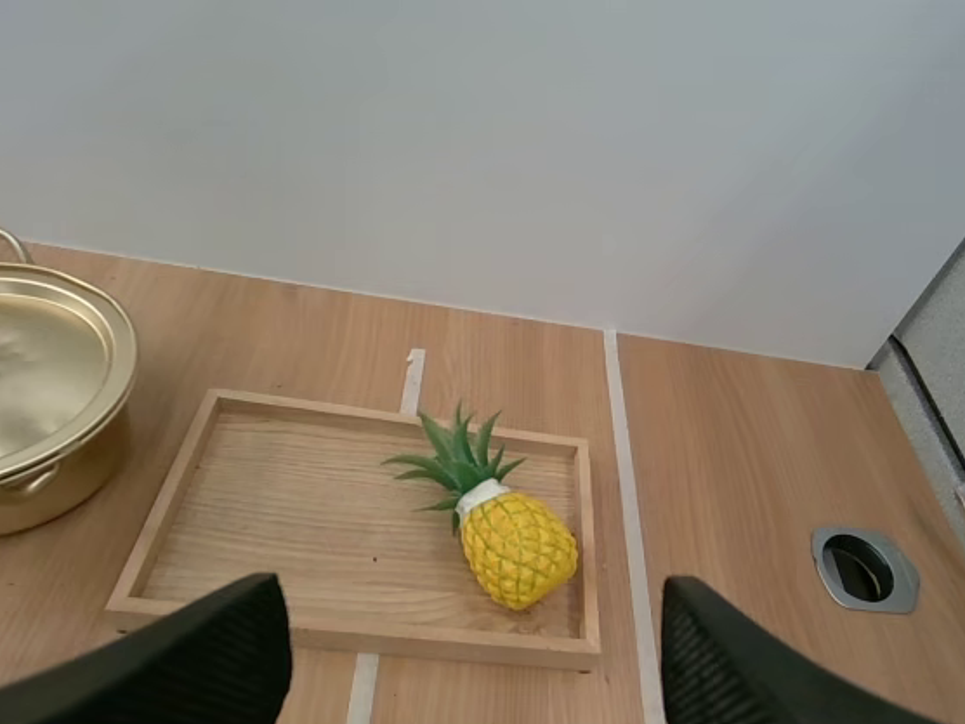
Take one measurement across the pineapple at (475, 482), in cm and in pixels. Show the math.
Physical size ≈ 13.0 cm
Edge pixels: (423, 414), (555, 586)
Size in the image = √((555 − 423)² + (586 − 414)²) = 217 px
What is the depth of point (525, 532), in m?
0.373
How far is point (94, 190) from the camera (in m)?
0.495
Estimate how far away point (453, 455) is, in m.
0.403
